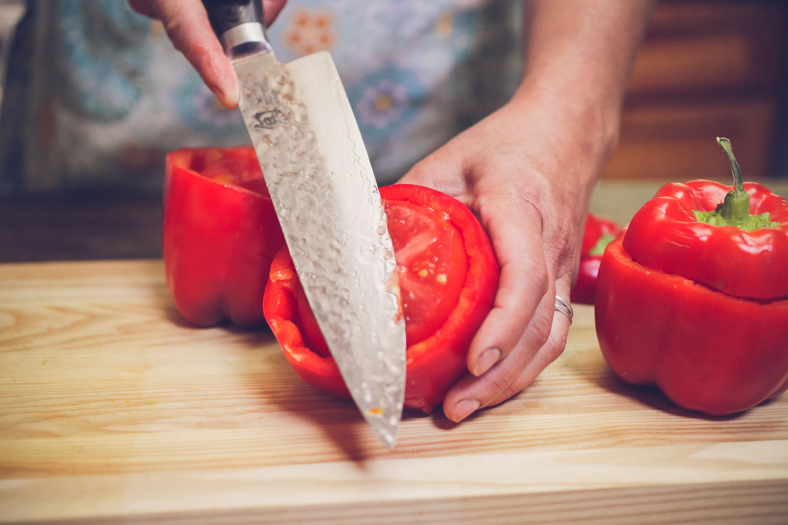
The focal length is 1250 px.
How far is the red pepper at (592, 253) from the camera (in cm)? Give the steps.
Endpoints: (604, 218), (586, 304)
Actual span ≈ 4.6 cm
Span in pixels = √((604 − 586)² + (304 − 218)²) = 88 px
Distance from the camera = focal length × actual span ÷ span in pixels = 1250 × 4.6 ÷ 88 = 65.3 cm
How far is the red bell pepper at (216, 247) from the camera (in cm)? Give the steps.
Endpoints: (214, 148), (214, 325)
Actual span ≈ 8.0 cm
Span in pixels = 325 − 148 = 177 px
Distance from the camera = focal length × actual span ÷ span in pixels = 1250 × 8.0 ÷ 177 = 56.5 cm
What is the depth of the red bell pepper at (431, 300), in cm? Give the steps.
Endpoints: (263, 296), (495, 294)
Actual span ≈ 9.2 cm
Span in pixels = √((495 − 263)² + (296 − 294)²) = 232 px
Distance from the camera = focal length × actual span ÷ span in pixels = 1250 × 9.2 ÷ 232 = 49.6 cm
